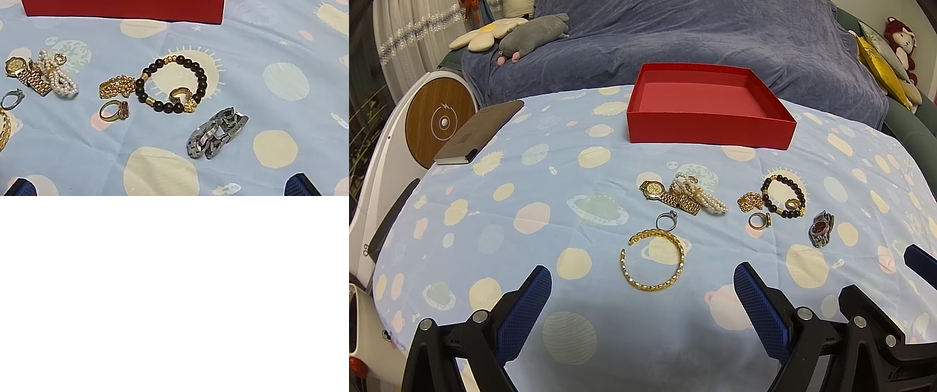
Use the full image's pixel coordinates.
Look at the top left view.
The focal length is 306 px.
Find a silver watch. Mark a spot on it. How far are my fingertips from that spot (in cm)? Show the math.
Where the fingertips would meet: at (160, 172), depth ≈ 12.9 cm
Silver watch: at (215, 139), depth ≈ 21.8 cm
Forward = object depth - fingertip depth = 21.8 - 12.9 = 8.9 cm
Right of the fingertips ≈ 4.1 cm
Down from the fingertips ≈ 0.0 cm
Straight-line distance = √(forward² + right² + down²) = √(8.9² + 4.1² + 0.0²) = 9.8 cm
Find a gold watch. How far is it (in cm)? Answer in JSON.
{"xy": [24, 71], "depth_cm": 28.0}
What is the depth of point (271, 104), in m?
0.248
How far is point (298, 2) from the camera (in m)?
0.356
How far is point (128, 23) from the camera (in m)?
0.327
